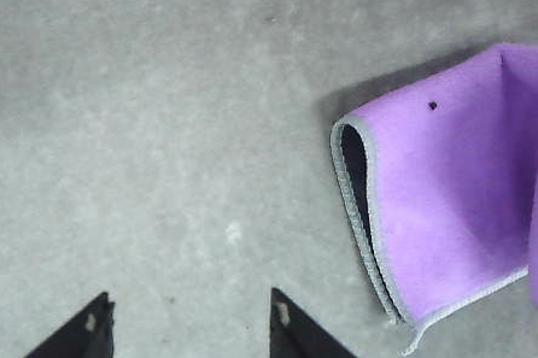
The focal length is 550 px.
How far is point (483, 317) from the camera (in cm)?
31.0
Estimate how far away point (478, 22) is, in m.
0.292
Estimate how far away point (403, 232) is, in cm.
27.3
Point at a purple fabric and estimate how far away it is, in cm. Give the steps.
Pixel: (462, 142)
Endpoints: (446, 70), (446, 314)
Span in the image = 314 - 70 = 244 px
Real span ≈ 12.7 cm
Distance = focal length * real span / span in the image = 550 * 12.7 / 244 = 28.6 cm
